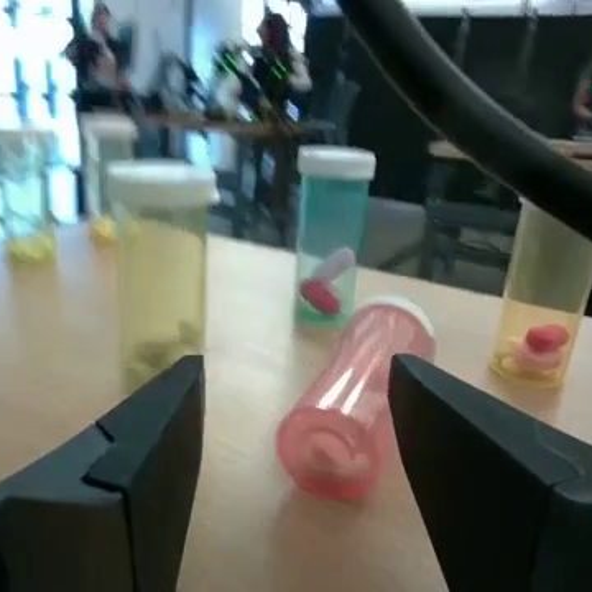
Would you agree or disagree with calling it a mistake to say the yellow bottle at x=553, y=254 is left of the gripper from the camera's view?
agree

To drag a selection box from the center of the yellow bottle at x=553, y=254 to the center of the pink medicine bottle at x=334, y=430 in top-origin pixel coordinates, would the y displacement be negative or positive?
positive

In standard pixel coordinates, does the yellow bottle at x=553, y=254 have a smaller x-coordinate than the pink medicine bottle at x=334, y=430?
no

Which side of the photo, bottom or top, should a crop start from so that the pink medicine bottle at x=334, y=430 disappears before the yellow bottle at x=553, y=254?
bottom

